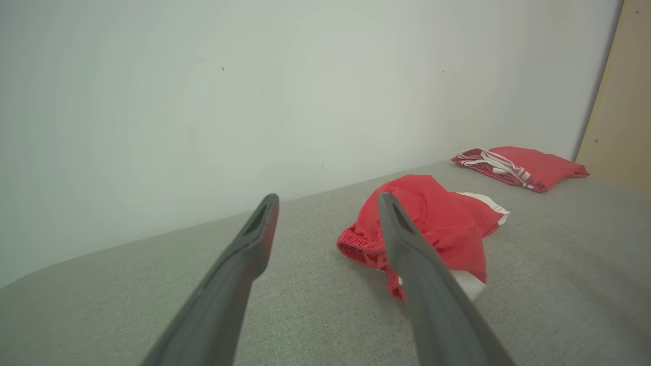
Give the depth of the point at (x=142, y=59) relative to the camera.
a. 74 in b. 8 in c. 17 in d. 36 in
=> c
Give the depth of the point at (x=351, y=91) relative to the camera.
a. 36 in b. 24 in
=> b
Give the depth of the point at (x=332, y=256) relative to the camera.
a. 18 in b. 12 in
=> b
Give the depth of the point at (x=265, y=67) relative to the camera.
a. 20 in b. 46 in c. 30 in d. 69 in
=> a
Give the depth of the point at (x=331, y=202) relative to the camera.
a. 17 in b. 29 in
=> a
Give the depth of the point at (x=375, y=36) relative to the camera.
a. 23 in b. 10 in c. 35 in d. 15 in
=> a
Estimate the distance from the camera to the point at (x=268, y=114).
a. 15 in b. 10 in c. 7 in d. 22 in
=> d
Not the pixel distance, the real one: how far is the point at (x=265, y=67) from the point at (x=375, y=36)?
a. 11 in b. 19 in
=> a
